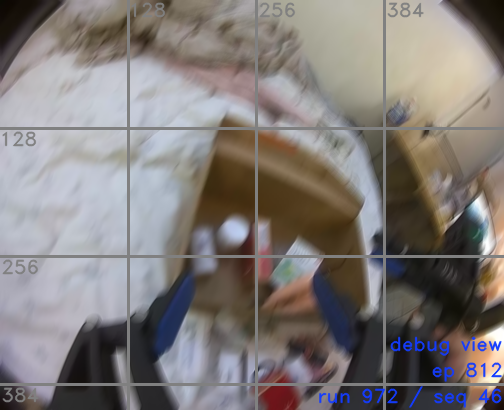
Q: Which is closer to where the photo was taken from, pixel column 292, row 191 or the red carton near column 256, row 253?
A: red carton near column 256, row 253
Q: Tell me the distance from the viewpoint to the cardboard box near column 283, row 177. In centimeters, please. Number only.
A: 29.3
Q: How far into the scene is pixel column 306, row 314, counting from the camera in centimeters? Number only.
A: 26.0
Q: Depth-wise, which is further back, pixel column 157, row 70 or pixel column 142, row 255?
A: pixel column 157, row 70
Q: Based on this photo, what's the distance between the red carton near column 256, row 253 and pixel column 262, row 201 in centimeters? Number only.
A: 10.2
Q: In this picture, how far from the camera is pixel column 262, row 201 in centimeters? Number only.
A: 33.2
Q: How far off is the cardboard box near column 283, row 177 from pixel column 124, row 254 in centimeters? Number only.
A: 26.2
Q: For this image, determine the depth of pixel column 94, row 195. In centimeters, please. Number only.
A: 23.1
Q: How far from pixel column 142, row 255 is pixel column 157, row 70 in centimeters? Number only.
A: 55.9
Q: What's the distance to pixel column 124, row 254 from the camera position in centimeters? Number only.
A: 22.4
